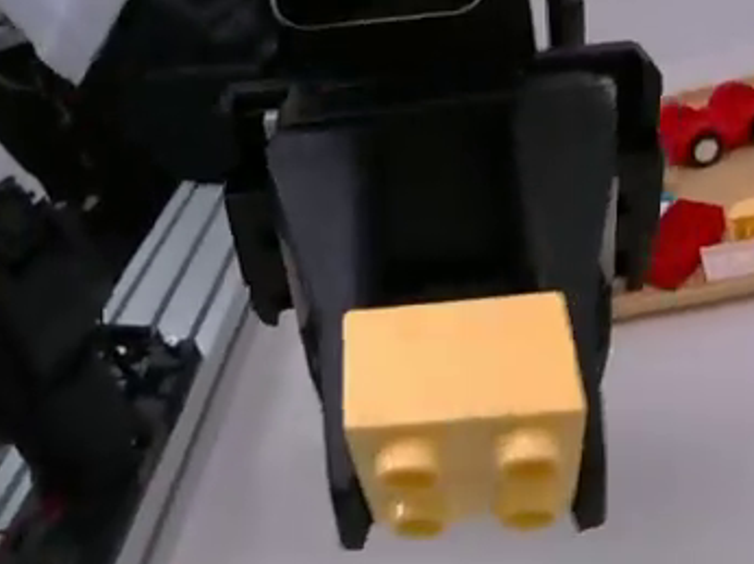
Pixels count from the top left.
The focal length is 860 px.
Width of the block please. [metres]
0.031m.
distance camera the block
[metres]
0.114m.
